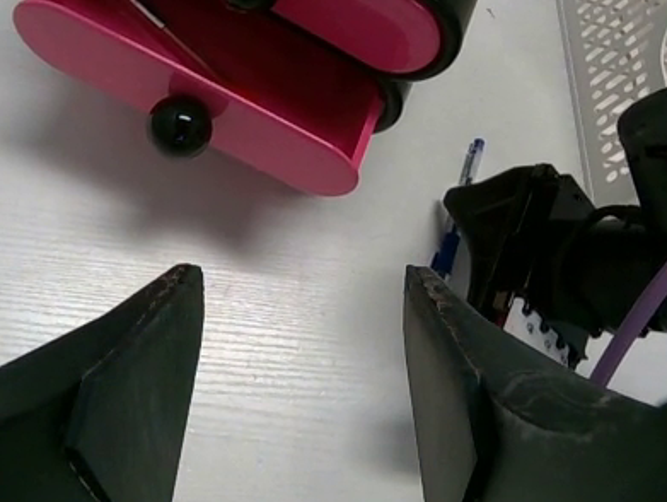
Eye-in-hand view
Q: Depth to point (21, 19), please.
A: Around 0.297m.
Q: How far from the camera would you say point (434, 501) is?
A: Around 0.109m.
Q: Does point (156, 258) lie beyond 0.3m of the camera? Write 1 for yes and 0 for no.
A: 1
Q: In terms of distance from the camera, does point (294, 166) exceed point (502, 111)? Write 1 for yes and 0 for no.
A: 0
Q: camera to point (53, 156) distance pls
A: Around 0.379m.
